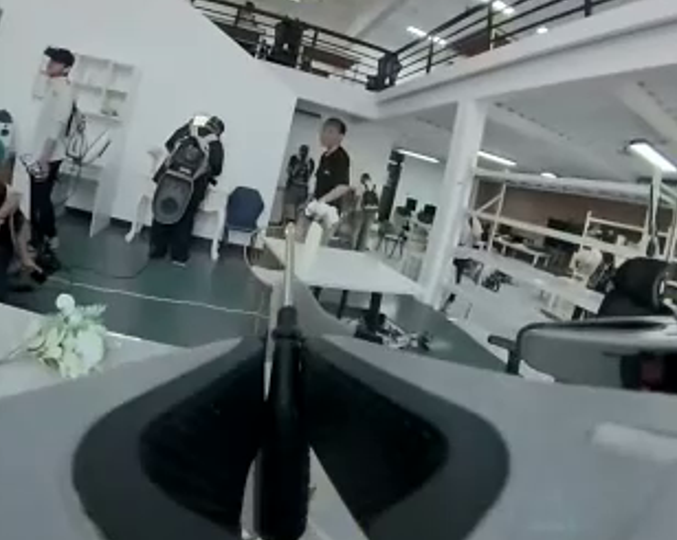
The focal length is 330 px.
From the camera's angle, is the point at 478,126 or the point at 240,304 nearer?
the point at 240,304

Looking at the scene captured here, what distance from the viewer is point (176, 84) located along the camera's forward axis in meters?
2.984

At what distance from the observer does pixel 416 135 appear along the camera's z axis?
583.0 centimetres

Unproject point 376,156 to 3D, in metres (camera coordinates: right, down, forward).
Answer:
(0.798, -2.176, 6.251)

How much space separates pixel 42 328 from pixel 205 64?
363.4cm

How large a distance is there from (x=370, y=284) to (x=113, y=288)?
1.949 m

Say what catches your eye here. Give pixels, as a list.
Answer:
- handle (282,437)

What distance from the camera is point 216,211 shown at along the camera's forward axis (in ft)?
11.380

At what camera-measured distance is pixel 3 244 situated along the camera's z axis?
124.5 centimetres

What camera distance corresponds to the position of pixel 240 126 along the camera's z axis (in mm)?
3481

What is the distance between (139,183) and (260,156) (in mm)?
1475

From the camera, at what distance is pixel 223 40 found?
9.870 feet

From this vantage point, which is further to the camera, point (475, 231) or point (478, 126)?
point (475, 231)

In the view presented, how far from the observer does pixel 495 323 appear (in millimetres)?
3781

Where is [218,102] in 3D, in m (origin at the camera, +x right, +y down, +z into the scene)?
(-1.356, -1.893, 3.267)

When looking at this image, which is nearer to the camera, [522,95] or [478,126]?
[522,95]

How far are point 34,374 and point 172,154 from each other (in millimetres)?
2704

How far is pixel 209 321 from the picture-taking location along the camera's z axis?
235.1cm
